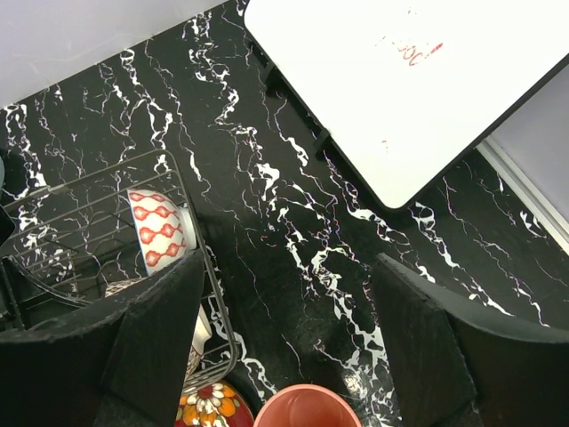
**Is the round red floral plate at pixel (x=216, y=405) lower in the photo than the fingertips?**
Yes

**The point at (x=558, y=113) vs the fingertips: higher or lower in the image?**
Higher

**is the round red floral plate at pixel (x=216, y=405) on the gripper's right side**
No

